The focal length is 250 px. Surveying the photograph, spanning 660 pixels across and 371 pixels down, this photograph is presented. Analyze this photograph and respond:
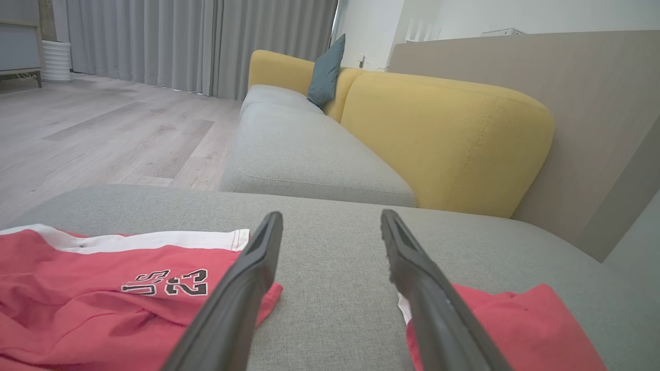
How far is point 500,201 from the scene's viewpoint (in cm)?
76.1

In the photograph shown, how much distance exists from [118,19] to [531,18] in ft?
12.675

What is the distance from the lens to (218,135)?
74.81 inches

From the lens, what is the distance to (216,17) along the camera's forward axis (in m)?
2.950

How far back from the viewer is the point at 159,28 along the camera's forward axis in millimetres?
2840

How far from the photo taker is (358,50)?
7.758 ft

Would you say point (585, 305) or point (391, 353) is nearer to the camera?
point (391, 353)

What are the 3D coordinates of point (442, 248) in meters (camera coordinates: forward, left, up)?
(0.404, -0.180, -0.082)

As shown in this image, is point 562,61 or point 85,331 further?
point 562,61

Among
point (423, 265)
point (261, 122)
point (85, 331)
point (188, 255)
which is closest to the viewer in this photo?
point (423, 265)

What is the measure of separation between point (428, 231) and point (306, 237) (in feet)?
0.766

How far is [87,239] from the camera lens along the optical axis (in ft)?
0.847

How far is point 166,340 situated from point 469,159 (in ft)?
2.430

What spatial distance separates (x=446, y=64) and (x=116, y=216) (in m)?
1.424

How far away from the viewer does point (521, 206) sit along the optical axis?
0.825 metres

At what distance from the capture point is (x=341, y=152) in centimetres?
83.5

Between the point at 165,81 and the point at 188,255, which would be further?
the point at 165,81

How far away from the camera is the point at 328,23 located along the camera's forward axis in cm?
327.6

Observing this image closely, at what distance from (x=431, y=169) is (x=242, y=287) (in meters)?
0.799

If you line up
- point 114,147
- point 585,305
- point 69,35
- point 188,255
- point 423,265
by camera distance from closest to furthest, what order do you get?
point 423,265 < point 188,255 < point 585,305 < point 114,147 < point 69,35

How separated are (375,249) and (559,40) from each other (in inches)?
37.13

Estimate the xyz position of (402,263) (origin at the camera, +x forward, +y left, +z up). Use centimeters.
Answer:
(7.9, -2.3, -2.1)

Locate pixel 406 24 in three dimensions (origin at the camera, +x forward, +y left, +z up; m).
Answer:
(1.681, -0.514, 1.170)
